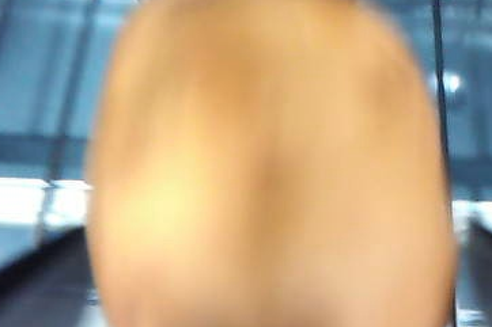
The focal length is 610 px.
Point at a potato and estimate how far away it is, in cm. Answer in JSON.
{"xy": [272, 197], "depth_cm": 8.2}
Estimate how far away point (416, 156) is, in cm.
9.3
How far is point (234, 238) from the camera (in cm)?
8.0
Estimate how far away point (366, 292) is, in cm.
8.3
